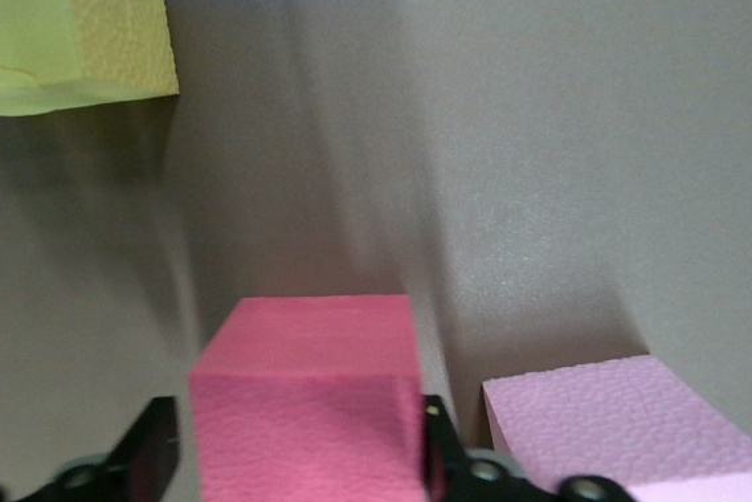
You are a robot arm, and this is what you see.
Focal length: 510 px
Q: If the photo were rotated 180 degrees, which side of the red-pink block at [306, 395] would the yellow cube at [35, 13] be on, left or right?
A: right
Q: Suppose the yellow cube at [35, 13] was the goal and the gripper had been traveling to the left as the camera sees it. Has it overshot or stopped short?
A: stopped short
